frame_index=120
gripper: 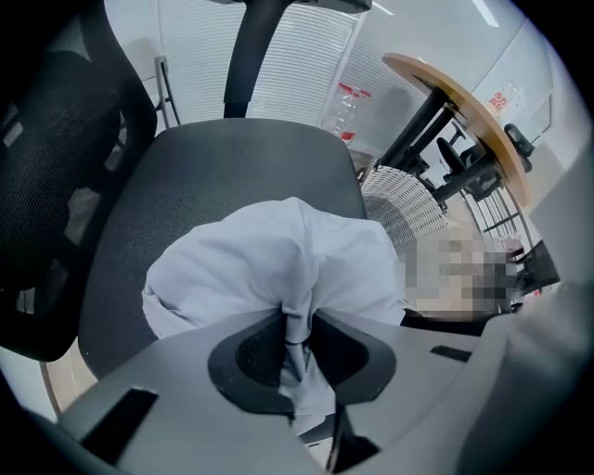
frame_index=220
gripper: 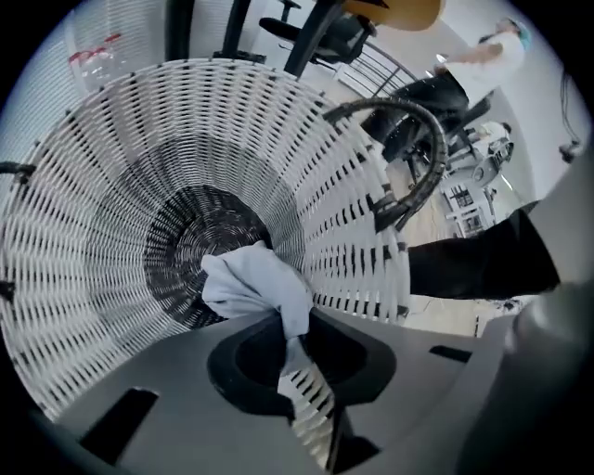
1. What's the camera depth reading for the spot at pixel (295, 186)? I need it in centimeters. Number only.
21.3
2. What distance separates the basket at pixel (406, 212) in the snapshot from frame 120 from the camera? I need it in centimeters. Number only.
48.5
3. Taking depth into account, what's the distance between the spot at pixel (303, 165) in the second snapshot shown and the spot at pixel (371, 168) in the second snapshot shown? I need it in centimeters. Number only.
10.1
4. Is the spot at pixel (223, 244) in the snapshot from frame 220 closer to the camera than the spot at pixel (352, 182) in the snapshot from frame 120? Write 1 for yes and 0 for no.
0
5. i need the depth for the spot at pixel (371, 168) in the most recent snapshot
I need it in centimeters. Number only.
10.6
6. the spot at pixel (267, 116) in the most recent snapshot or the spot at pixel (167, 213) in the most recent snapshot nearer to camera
spot at pixel (267, 116) in the most recent snapshot
